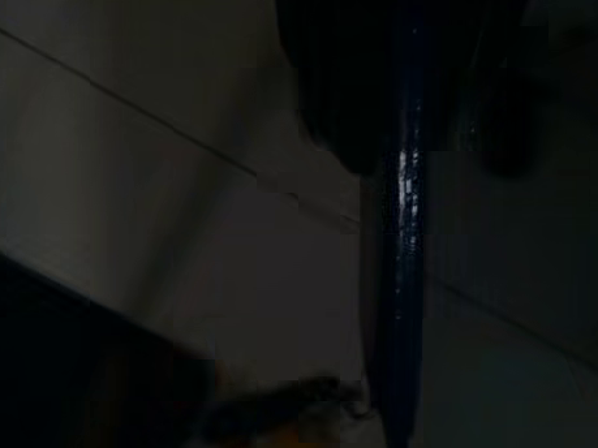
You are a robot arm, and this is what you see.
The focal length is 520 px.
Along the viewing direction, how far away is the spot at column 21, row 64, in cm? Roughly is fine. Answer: It's about 66cm away.
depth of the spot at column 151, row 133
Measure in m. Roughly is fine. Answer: Around 0.66m.
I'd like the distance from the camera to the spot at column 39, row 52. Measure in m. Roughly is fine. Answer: About 0.66m from the camera.
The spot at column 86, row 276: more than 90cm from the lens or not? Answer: no
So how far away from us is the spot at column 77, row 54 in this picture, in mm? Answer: About 656mm from the camera.
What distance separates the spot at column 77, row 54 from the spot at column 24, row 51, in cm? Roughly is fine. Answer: Just about 7cm.
